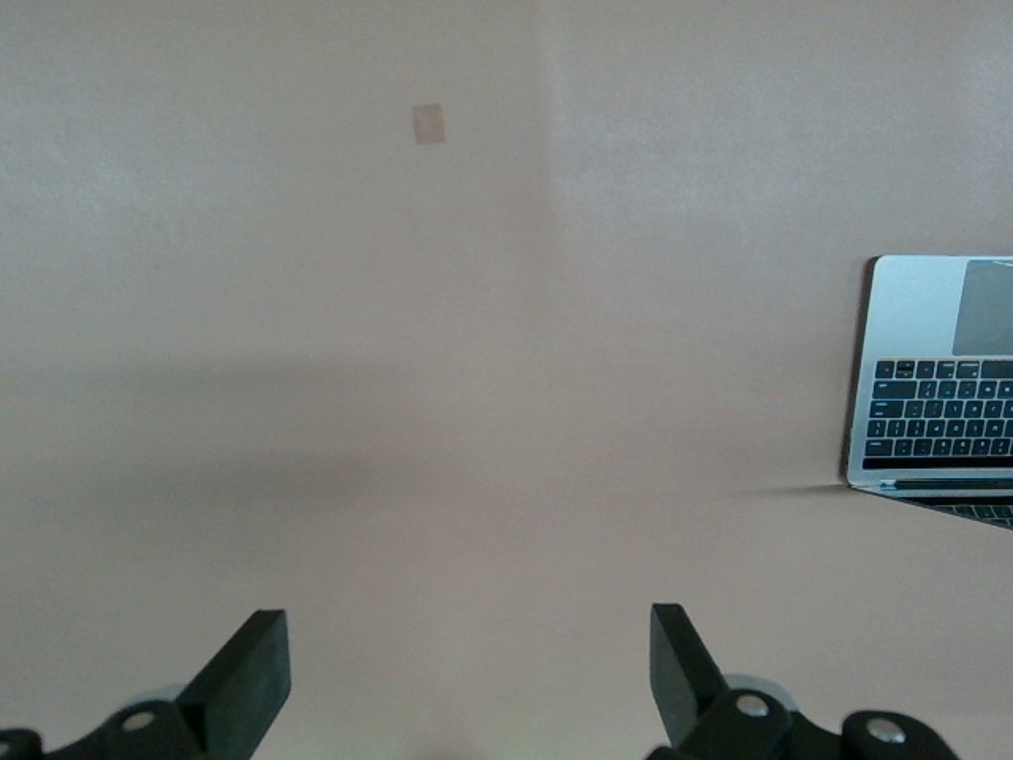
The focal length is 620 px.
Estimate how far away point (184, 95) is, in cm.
47.5
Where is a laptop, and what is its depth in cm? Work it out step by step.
Location: (929, 442)
Edge pixels: (929, 255), (929, 505)
Apparent size = 505 - 255 = 250 px
Actual size ≈ 23.3 cm
Distance from the camera = focal length × actual size / apparent size = 620 × 23.3 / 250 = 57.8 cm
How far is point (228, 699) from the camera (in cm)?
11.8
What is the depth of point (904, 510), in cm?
58.0
